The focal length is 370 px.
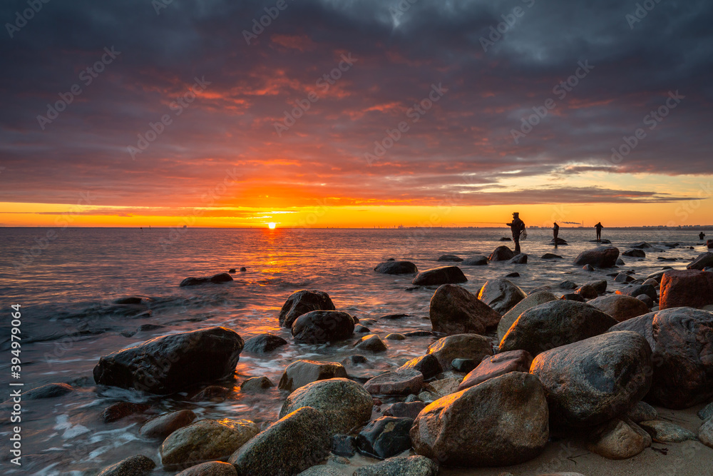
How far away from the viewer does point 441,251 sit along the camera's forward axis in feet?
141

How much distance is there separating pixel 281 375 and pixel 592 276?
18110 millimetres

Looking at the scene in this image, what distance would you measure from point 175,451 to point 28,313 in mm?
12600

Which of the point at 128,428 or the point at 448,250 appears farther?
the point at 448,250

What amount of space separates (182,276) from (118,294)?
20.6ft

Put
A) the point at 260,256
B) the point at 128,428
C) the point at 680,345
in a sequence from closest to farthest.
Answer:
1. the point at 680,345
2. the point at 128,428
3. the point at 260,256

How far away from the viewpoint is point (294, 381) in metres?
5.62

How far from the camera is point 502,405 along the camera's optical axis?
336cm

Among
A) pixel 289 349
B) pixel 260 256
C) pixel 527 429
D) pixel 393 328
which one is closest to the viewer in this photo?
pixel 527 429

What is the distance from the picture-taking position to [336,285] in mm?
18109

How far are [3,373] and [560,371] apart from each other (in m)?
9.57

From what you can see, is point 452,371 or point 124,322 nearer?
point 452,371

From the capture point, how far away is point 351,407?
14.3 ft

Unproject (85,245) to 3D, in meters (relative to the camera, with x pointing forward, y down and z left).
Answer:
(54.44, 1.16, 39.97)

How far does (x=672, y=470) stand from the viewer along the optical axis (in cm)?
302

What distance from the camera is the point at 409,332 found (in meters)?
8.66

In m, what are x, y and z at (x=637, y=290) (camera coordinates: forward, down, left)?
(10.78, 1.54, -8.19)

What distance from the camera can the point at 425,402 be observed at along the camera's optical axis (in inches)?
184

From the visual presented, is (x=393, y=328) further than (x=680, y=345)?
Yes

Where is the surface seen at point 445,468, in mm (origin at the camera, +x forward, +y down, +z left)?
(3381, 2107, -819)

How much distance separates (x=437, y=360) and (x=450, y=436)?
105 inches

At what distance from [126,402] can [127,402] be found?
12 cm

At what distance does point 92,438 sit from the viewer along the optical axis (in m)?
4.52
